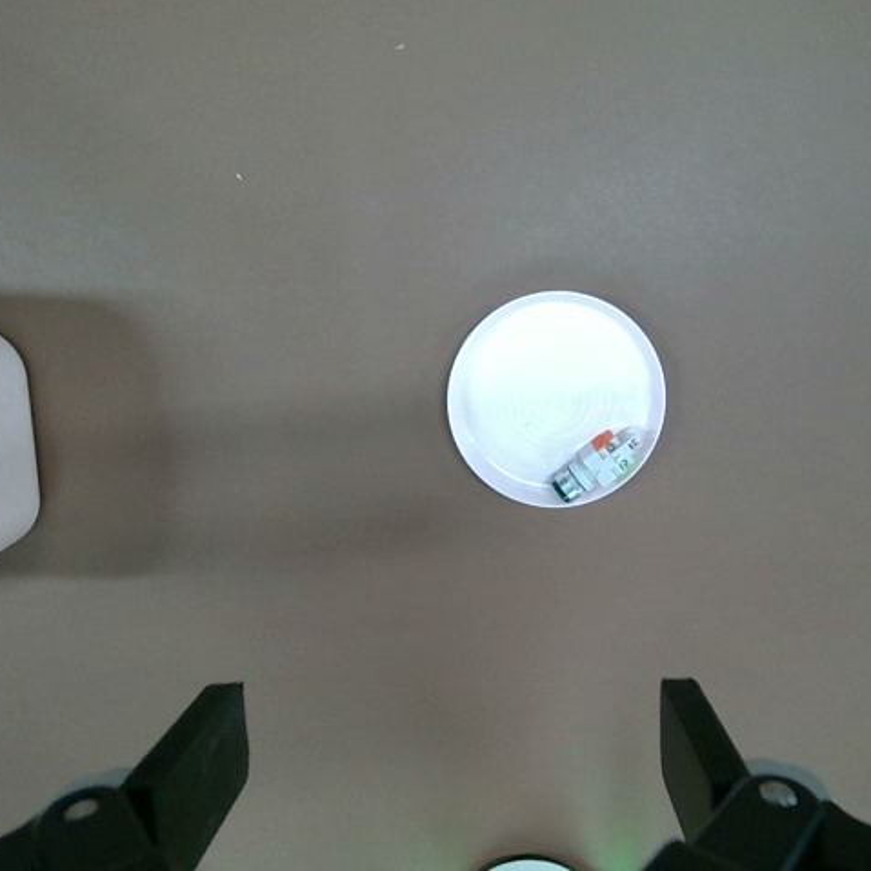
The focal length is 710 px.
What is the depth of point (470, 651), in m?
0.659
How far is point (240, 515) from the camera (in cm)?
63.5
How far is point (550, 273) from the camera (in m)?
0.592
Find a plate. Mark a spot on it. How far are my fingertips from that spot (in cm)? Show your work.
Where the fingertips would meet: pixel (454, 693), depth ≈ 16.4 cm
Plate: pixel (555, 370), depth ≈ 60.6 cm
Forward = object depth − fingertip depth = 60.6 − 16.4 = 44.2 cm
Right of the fingertips ≈ 5.8 cm
Down from the fingertips ≈ -11.8 cm
Total distance = √(forward² + right² + down²) = √(44.2² + 5.8² + (-11.8)²) = 46.1 cm
